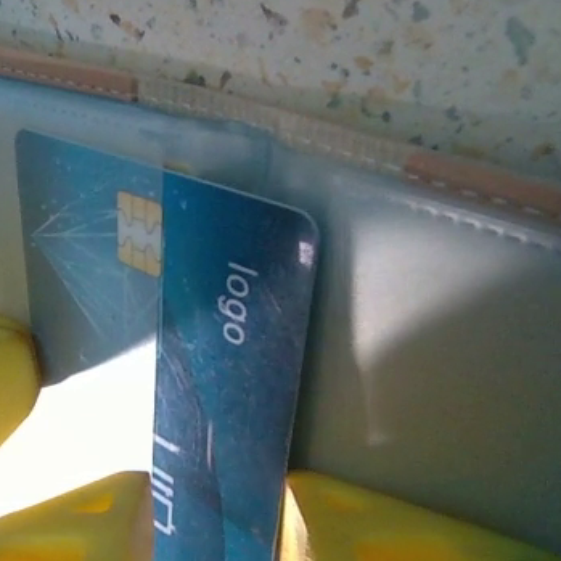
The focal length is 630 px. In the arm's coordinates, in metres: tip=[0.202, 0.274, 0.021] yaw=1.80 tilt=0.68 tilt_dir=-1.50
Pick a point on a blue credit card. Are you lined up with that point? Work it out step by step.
Blue credit card: pixel (227, 407)
Where the gripper would land if lowered vertically: (228, 490)
Gap right in the image ≈ -0.001 m
Gap up in the image ≈ 0.015 m
Image right, in the arm's axes = (cos(yaw), sin(yaw)) = (cos(1.80), sin(1.80)) = (-0.227, 0.974)
Image up, in the arm's axes = (-sin(yaw), cos(yaw)) = (-0.974, -0.227)
Move = gap right × image right + gap up × image up = -0.001 × (-0.227, 0.974) + 0.015 × (-0.974, -0.227) = (-0.014, -0.004) m
Goal = tip + move = (0.202, 0.274) + (-0.014, -0.004) = (0.188, 0.270) m
Distance to move = √((-0.014)² + (-0.004)²) = 0.015 m
Lined up (within 0.02 m)? 0.015 < 0.02, so yes
